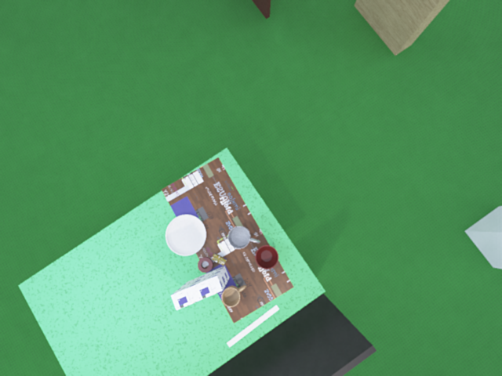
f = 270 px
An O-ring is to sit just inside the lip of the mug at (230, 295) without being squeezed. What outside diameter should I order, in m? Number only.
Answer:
0.07
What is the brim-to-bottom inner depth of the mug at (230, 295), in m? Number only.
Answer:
0.05
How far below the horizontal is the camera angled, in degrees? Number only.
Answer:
82
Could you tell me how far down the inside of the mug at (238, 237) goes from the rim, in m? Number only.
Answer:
0.11
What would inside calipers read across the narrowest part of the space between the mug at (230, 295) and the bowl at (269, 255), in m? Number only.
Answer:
0.10
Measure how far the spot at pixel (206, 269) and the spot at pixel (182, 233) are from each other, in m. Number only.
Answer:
0.19
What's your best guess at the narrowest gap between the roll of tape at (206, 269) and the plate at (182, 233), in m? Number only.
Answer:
0.03
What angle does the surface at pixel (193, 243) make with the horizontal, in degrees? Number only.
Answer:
1
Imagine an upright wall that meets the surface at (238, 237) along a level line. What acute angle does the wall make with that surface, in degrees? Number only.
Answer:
90
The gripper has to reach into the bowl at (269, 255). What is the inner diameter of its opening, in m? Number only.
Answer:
0.09
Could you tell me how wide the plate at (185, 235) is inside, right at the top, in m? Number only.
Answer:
0.17
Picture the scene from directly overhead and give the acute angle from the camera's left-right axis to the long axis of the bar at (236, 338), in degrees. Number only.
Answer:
36
